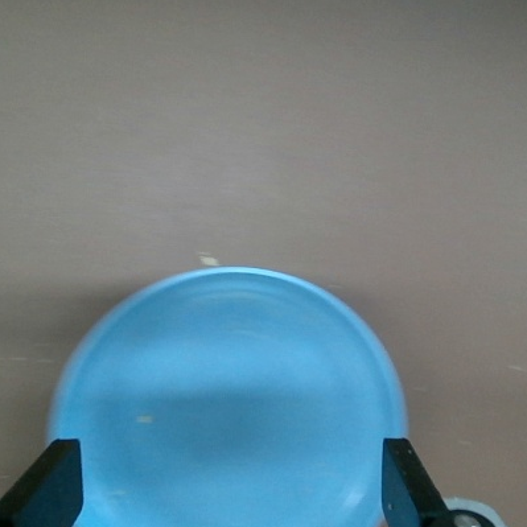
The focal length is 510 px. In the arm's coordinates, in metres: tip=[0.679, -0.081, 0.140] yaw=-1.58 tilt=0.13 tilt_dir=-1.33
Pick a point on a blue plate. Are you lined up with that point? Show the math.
Blue plate: at (230, 402)
Going straight down, the gripper lands at: (219, 347)
Gap right in the picture ≈ 0.005 m
Gap up in the picture ≈ -0.034 m
Picture right, in the arm's axes = (cos(yaw), sin(yaw)) = (cos(-1.58), sin(-1.58)) = (-0.009, -1.000)
Picture up, in the arm's axes = (-sin(yaw), cos(yaw)) = (1.000, -0.009)
Move = gap right × picture right + gap up × picture up = 0.005 × (-0.009, -1.000) + (-0.034) × (1.000, -0.009) = (-0.034, -0.005) m
New position = tip + move = (0.679, -0.081) + (-0.034, -0.005) = (0.645, -0.086) m
Length of the move = √((-0.034)² + (-0.005)²) = 0.034 m
Lined up (within 0.02 m)? 0.034 ≥ 0.02, so no
